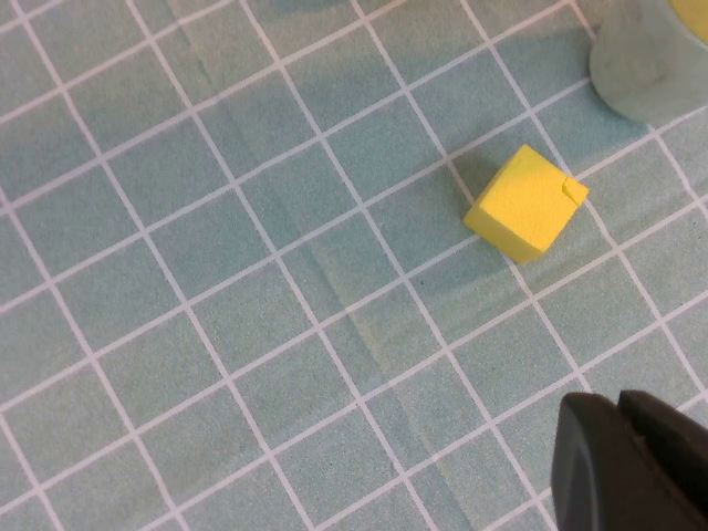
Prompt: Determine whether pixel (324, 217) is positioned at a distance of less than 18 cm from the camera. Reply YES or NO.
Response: NO.

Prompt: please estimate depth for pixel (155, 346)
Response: 31.9 cm.

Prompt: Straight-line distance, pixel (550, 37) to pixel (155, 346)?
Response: 25.1 cm.

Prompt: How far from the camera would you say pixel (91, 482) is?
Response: 31.0 cm.

